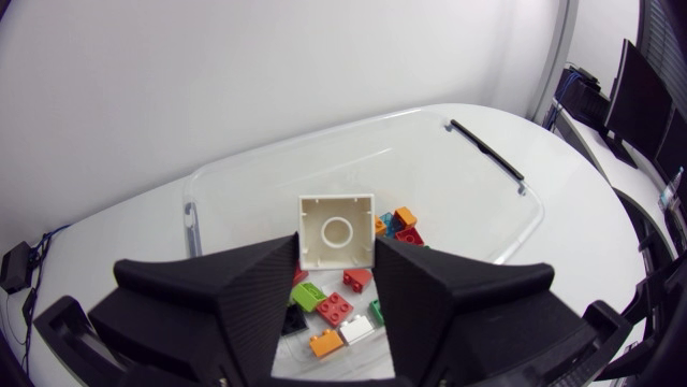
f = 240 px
The range from the camera to the white brick near 335,228 is 10.1 centimetres.
Of the spot at 514,206 and the spot at 534,83, the lower depth value goes to the spot at 514,206.
The distance of the white brick near 335,228 from the spot at 534,83 is about 153.4 centimetres.
Seen from the camera, of the spot at 171,166 and the spot at 346,288 the further one is the spot at 171,166.
The distance from the camera to the spot at 355,245 comes out to 10.1 centimetres.
Relative to the camera, the spot at 467,108 sits at a depth of 66.0 centimetres.
The depth at the spot at 334,109 is 54.0 centimetres.
The spot at 346,288 lies at a distance from the spot at 334,109 of about 38.9 centimetres.
